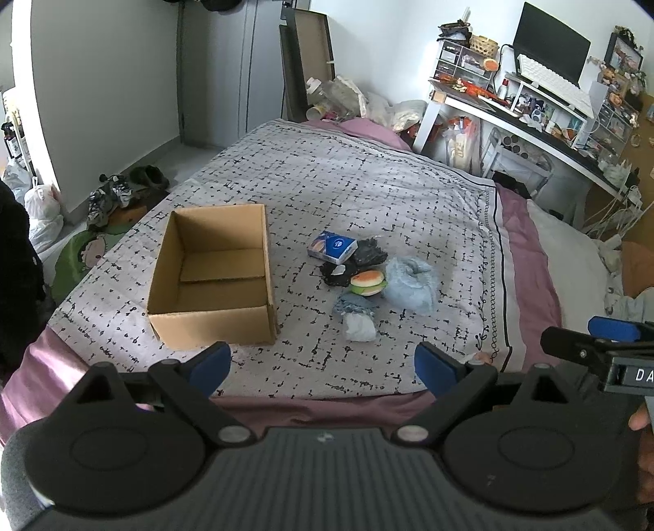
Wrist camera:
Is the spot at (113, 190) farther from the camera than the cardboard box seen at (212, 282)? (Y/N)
Y
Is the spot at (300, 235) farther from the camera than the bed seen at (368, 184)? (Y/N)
N
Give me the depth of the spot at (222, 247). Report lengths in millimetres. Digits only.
489
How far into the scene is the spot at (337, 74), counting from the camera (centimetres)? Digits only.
117.8
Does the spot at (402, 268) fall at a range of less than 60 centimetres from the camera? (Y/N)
Y
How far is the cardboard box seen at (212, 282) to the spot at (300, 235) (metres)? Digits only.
0.182
